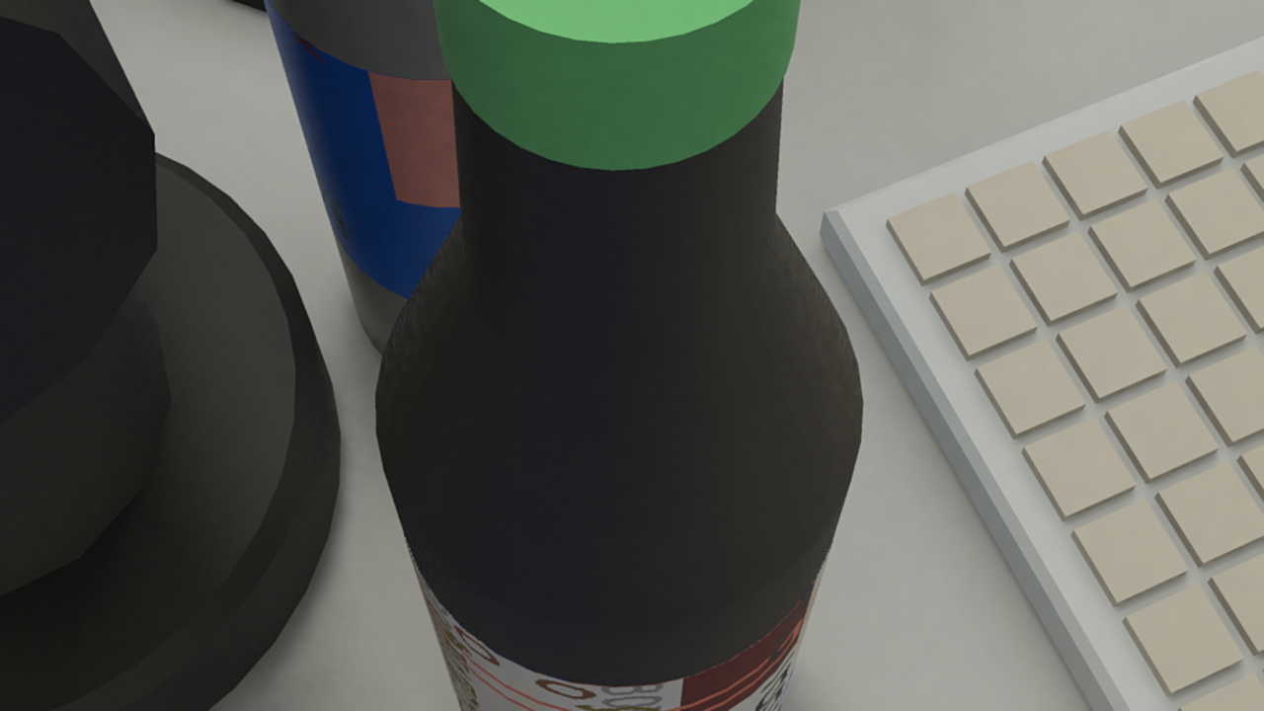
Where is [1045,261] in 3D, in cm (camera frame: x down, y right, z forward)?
(-2.0, 8.6, 36.2)

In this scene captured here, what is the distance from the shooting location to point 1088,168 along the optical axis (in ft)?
1.222

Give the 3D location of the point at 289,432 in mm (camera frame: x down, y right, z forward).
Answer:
(14, -64, 325)

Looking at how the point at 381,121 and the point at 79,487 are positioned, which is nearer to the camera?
the point at 381,121

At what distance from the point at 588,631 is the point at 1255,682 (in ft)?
0.568

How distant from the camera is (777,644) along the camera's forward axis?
0.237 m

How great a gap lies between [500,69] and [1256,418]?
25.5 cm

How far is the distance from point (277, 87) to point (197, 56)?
0.021m

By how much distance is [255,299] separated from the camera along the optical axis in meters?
0.337

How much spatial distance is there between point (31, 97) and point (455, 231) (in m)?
0.047

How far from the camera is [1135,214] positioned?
0.367 m

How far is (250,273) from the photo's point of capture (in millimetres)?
340

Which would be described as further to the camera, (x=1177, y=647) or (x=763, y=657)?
(x=1177, y=647)

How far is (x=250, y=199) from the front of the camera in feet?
1.273

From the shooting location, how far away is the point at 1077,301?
0.358 metres

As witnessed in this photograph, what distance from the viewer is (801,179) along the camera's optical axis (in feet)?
1.282

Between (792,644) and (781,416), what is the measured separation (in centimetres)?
7.1

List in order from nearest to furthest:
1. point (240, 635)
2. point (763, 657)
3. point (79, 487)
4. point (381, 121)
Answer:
point (763, 657)
point (381, 121)
point (79, 487)
point (240, 635)

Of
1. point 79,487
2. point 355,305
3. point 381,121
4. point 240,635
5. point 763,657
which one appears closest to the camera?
point 763,657

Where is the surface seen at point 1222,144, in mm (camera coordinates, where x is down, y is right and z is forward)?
(-46, 128, 379)

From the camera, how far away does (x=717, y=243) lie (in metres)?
0.157

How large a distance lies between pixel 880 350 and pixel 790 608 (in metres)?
0.154
